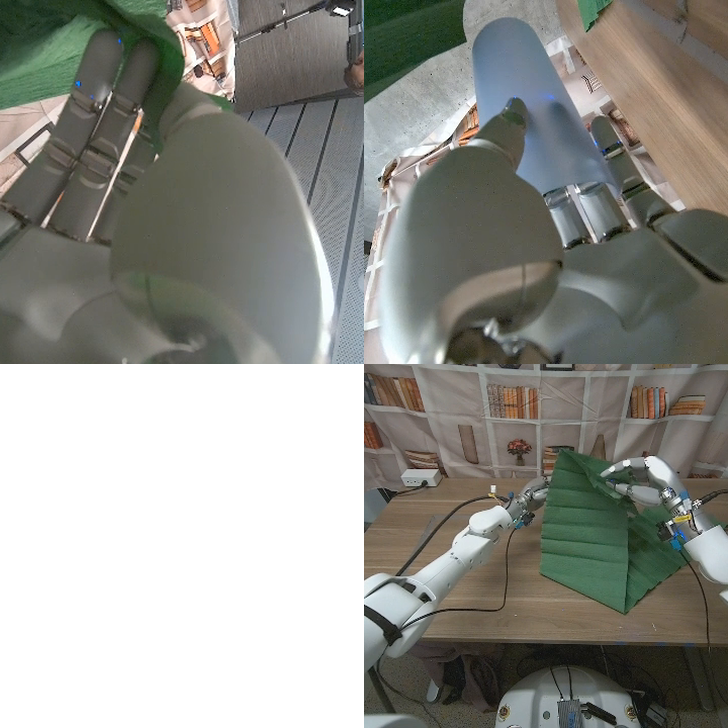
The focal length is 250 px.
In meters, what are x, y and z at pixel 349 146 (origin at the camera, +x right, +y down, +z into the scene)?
(0.965, -0.192, 1.726)

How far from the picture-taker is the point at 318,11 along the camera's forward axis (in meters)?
1.739

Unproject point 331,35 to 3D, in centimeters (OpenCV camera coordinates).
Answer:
(91.3, -85.1, 181.7)

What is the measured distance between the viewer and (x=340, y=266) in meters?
1.268

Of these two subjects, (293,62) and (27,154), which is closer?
(27,154)

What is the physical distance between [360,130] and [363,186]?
44.7 centimetres

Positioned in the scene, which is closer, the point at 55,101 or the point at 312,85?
the point at 55,101

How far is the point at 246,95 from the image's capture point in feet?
7.285

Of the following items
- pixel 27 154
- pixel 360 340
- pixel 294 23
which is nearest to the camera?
pixel 27 154

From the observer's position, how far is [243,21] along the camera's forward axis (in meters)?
1.860

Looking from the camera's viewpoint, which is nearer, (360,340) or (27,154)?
(27,154)

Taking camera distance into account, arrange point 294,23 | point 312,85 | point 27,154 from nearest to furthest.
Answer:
point 27,154
point 294,23
point 312,85

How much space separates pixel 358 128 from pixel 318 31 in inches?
24.33

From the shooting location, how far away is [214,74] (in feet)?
3.650

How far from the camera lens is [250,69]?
2.070 m

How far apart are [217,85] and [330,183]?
88.4cm

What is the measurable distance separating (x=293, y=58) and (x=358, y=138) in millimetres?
652

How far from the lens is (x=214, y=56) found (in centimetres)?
108.5

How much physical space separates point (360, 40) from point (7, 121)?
2.064 metres

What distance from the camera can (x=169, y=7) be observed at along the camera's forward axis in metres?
0.863

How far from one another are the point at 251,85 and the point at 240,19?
17.99 inches

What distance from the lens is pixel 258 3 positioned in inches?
70.01

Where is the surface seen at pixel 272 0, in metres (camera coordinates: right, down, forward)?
(0.546, -1.060, 1.751)
